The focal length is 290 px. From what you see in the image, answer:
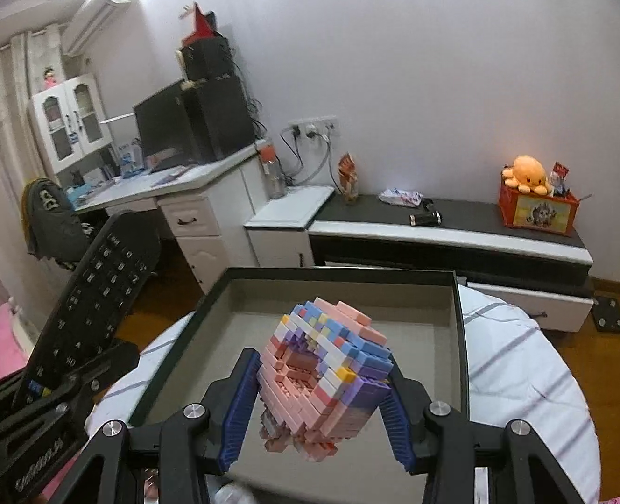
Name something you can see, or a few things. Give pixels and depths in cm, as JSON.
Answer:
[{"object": "orange plush octopus", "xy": [527, 174], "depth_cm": 81.9}, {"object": "striped white cloth", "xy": [520, 384], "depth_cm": 19.8}, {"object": "dark-rimmed tray", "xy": [329, 273], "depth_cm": 32.6}, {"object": "low cabinet", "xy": [459, 240], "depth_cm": 93.0}]

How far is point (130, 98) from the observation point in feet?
5.072

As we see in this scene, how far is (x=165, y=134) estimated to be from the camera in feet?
4.617

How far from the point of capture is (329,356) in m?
0.089

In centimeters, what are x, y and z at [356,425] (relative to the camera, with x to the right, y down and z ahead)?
(1.6, 5.8, 8.4)

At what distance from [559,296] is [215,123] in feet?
5.133

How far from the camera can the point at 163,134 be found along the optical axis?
1.408 meters

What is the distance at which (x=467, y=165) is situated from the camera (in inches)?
43.19

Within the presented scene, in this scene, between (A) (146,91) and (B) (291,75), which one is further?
(A) (146,91)

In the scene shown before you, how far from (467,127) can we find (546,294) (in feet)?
2.433

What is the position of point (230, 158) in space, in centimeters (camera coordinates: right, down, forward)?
(-34.0, -40.8, 116.7)

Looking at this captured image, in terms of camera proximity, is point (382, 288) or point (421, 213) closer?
point (382, 288)

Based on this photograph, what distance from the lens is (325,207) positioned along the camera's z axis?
4.302ft

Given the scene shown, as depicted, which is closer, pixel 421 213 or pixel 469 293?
pixel 469 293

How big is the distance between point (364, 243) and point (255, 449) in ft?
3.102

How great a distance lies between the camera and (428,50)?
88.1cm

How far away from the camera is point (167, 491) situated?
0.040m

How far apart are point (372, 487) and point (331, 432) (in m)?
0.154
